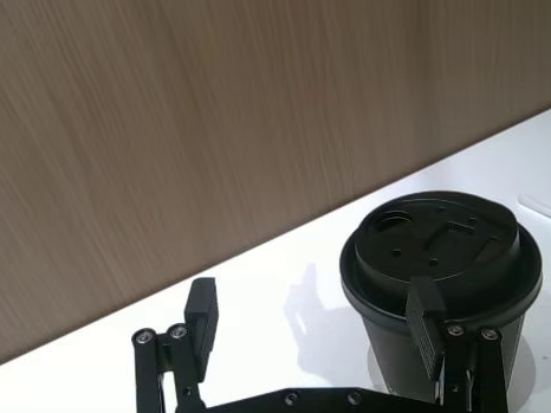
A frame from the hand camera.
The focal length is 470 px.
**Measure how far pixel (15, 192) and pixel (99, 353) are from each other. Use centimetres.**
About 13.2 cm.

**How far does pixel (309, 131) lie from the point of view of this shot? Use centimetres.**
About 39.4 cm.

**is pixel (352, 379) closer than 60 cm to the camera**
Yes.

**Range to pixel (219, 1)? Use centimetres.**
About 32.2 cm.

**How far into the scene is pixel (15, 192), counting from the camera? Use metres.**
About 0.321 m.

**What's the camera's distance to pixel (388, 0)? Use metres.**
About 0.372 m.

